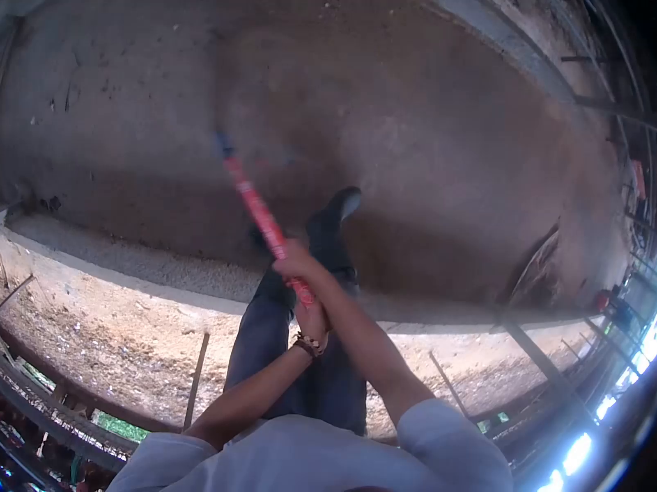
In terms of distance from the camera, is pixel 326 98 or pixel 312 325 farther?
pixel 326 98

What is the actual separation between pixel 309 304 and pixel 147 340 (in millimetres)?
1287

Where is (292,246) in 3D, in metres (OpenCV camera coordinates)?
(-0.073, 0.000, 0.512)

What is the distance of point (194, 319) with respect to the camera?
1.14 metres

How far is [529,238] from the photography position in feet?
4.25

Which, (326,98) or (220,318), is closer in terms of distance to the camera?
(326,98)

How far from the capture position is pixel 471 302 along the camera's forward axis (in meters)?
1.37

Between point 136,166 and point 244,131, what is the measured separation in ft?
1.67

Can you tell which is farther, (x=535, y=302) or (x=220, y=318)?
(x=535, y=302)

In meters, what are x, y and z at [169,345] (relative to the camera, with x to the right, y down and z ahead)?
(-0.905, 0.595, 1.169)

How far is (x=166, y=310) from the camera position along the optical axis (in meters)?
1.09

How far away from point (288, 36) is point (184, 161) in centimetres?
67.6

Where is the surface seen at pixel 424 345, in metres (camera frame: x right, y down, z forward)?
(0.649, 0.657, 1.510)

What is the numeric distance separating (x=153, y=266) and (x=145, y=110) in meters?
0.67

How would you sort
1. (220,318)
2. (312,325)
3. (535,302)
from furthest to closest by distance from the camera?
1. (535,302)
2. (220,318)
3. (312,325)

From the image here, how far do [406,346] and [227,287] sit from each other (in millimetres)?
1159

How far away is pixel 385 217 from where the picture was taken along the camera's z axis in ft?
3.59

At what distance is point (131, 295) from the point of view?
1.03 metres

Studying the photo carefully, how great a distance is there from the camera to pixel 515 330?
51.48 inches

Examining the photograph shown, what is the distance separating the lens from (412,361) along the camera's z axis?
1.55m

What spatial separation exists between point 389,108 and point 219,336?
137.2cm

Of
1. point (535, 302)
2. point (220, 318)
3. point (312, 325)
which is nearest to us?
point (312, 325)

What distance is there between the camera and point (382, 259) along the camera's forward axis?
3.822 feet
